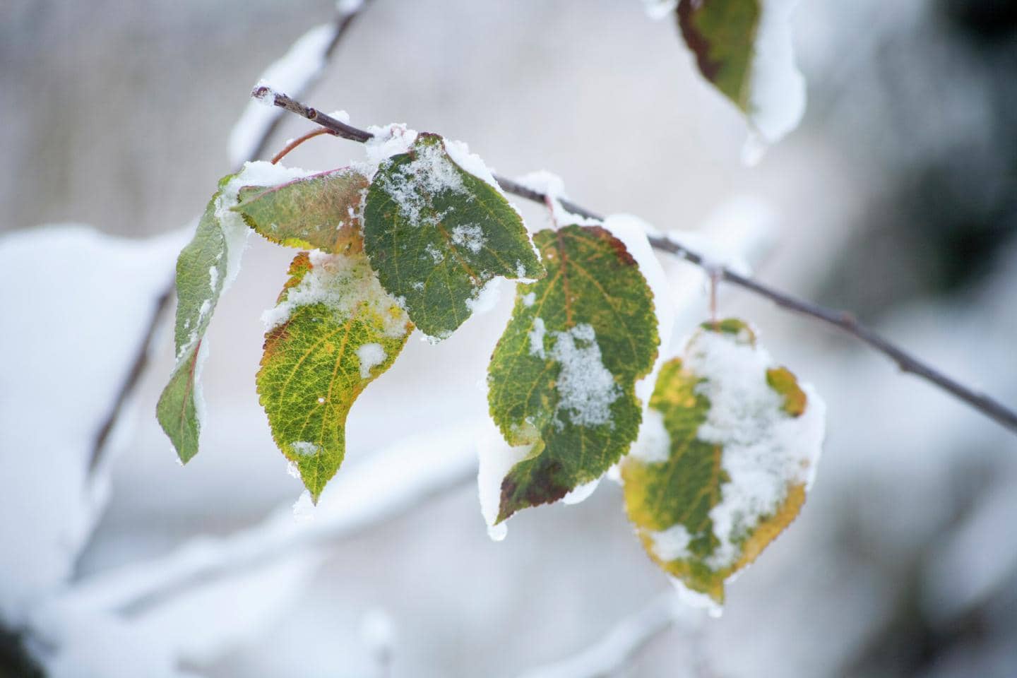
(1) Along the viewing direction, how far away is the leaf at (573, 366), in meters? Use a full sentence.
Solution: The distance from the camera to the leaf at (573, 366) is 0.14 metres.
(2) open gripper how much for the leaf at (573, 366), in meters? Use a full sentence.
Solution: The physical width of the leaf at (573, 366) comes out to 0.03 metres.
